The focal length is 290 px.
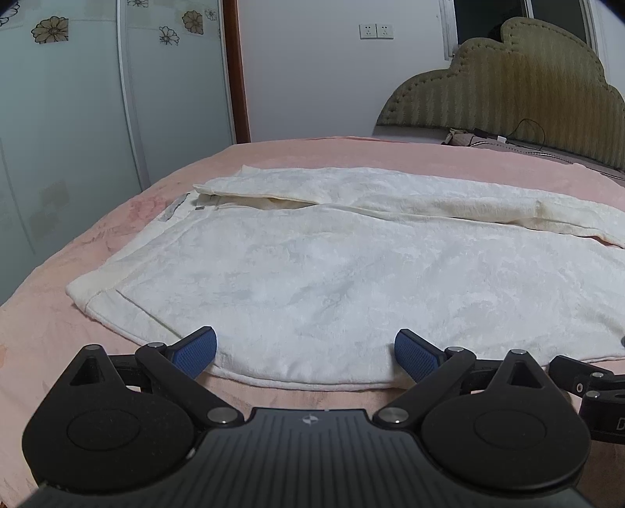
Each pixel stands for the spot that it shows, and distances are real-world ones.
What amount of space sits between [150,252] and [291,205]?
0.17m

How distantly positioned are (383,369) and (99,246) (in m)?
0.33

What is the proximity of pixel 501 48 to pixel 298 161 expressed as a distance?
1486 millimetres

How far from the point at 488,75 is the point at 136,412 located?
1778 millimetres

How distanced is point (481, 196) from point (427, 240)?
10.7 centimetres

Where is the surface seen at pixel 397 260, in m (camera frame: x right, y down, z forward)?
(0.075, -0.002, 0.245)

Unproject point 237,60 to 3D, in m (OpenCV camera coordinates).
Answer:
(-0.429, -1.197, 1.400)

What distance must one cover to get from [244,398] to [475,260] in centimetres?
22.3

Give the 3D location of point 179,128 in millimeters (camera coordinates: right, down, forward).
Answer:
(-561, -574, 1076)

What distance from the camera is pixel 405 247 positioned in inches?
10.26

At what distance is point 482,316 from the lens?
183 millimetres

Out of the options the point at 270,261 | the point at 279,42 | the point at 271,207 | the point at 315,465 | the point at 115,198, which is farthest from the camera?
the point at 279,42

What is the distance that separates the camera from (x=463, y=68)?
1134 mm

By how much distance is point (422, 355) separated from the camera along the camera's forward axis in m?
0.12

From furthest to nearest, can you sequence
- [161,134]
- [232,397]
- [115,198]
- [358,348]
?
1. [161,134]
2. [115,198]
3. [358,348]
4. [232,397]

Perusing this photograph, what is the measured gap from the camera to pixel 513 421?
0.162ft

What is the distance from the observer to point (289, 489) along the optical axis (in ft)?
0.13

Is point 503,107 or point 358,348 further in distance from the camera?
point 503,107

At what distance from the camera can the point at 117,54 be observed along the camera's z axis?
642mm

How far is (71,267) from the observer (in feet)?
0.79

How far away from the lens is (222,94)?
1.39m

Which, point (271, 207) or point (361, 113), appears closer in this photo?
point (271, 207)

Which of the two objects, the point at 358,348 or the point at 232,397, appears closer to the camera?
the point at 232,397
